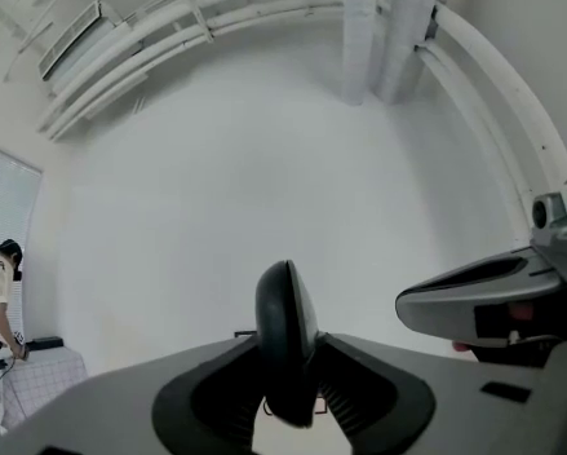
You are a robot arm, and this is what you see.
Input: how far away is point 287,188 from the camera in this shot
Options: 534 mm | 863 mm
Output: 863 mm
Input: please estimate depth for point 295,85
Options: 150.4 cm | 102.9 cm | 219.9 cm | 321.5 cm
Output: 102.9 cm
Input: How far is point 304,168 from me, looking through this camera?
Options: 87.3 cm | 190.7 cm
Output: 87.3 cm
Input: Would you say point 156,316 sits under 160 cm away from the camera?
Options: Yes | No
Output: Yes
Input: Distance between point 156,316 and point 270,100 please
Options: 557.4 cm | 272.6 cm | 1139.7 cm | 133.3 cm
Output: 133.3 cm
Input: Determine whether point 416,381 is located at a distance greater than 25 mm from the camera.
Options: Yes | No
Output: Yes
